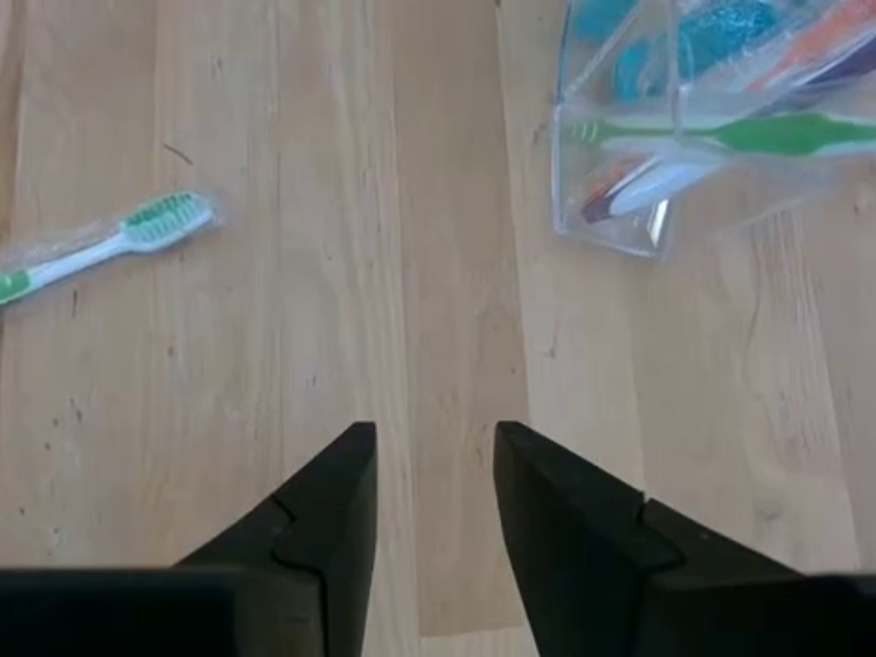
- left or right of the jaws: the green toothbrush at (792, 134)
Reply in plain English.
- With the gripper as reference, the green toothbrush at (792, 134) sits to the right.
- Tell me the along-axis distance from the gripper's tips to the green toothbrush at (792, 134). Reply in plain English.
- Looking down the gripper's axis, the fingertips are behind the green toothbrush at (792, 134) by 7.4 centimetres.
